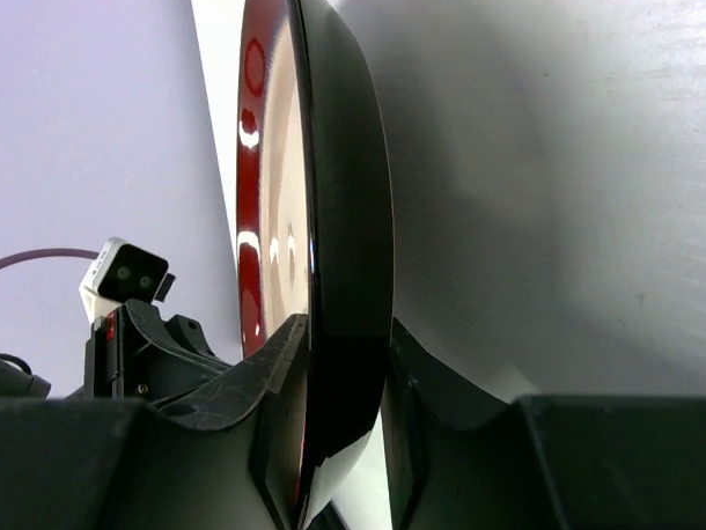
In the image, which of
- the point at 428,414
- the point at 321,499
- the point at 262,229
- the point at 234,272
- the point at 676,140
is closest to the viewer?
the point at 428,414

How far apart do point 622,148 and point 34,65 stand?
0.56 meters

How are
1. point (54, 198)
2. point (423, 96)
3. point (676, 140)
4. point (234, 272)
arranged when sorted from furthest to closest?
1. point (234, 272)
2. point (54, 198)
3. point (423, 96)
4. point (676, 140)

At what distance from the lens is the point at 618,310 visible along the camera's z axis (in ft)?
0.36

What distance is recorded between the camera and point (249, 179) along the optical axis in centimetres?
26.3

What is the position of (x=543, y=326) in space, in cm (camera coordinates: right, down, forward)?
(5.5, 1.8, 13.1)

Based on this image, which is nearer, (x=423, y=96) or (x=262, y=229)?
(x=423, y=96)

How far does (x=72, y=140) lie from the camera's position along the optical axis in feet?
1.62

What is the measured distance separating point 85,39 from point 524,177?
20.84 inches

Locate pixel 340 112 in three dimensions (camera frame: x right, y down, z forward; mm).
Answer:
(-3, -34, 102)

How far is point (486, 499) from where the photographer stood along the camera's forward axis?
0.04 m

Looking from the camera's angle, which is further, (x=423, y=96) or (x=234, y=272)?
(x=234, y=272)

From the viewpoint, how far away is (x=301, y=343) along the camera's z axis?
0.12 m

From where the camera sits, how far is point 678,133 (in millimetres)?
89

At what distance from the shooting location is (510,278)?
13.9cm

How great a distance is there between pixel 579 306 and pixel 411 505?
0.243 feet

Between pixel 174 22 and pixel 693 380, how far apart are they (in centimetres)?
57.9

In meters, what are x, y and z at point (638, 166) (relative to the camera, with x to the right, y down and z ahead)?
(0.061, -0.021, 0.097)

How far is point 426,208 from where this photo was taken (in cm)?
17.1

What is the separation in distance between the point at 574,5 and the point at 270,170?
17.1cm

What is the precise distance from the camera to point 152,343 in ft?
0.86

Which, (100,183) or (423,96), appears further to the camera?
(100,183)

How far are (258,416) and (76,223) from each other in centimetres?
54.7
